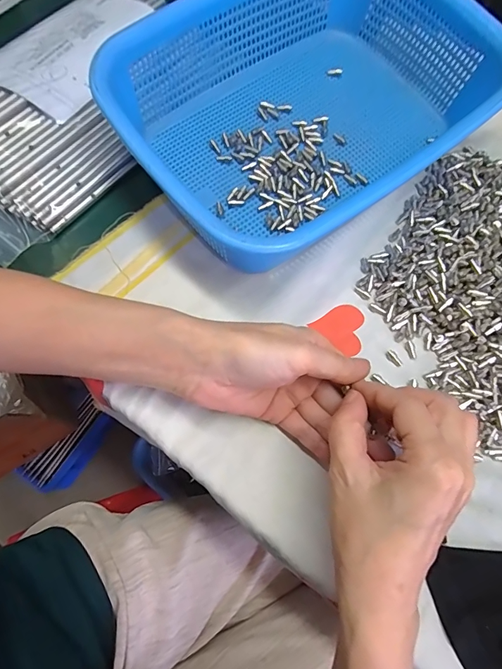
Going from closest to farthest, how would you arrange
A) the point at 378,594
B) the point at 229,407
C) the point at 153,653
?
1. the point at 378,594
2. the point at 229,407
3. the point at 153,653

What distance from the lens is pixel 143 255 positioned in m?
0.308

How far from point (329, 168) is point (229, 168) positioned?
84mm

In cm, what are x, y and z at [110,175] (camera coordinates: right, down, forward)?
(-11.8, -13.1, 32.9)

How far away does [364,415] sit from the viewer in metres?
0.218

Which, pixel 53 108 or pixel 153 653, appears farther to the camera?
pixel 153 653

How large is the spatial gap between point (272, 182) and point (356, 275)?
103 millimetres

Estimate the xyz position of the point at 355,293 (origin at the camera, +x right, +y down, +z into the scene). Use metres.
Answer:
(0.080, -0.031, 0.305)

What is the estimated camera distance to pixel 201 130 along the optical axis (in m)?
0.343

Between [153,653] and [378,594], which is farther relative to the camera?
[153,653]

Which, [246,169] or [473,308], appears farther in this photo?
[246,169]

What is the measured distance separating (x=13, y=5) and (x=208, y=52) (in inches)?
10.12

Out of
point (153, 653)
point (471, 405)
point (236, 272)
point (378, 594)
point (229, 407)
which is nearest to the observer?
point (378, 594)

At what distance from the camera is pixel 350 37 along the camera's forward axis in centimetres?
38.0

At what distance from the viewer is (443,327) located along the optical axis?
29.0cm

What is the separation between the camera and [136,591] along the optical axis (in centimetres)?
37.7

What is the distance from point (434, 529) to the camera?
181 millimetres

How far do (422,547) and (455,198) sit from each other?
26.8 cm

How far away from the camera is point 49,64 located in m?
0.345

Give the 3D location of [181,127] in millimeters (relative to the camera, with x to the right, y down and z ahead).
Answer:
(-61, -178, 343)

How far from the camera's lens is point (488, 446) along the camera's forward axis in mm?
262

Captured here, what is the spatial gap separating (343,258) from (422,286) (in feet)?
0.207

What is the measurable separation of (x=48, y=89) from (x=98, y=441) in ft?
2.484
